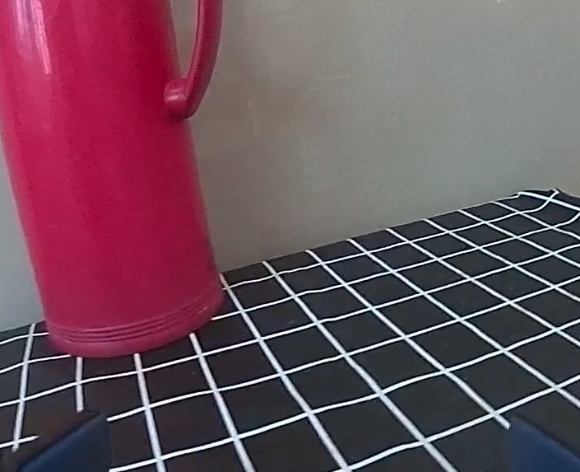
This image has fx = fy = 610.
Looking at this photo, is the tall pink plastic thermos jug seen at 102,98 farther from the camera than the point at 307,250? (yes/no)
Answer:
No
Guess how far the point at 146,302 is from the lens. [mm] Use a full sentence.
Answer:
The point at 146,302 appears at a camera distance of 390 mm.
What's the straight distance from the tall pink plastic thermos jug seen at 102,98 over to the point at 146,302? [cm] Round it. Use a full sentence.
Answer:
The actual distance between the tall pink plastic thermos jug seen at 102,98 and the point at 146,302 is close to 13 cm.
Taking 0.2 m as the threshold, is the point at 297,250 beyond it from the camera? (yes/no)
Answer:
Yes
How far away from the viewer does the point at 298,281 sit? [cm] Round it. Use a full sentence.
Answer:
The point at 298,281 sits 47 cm from the camera.
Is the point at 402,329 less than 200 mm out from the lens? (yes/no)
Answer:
No
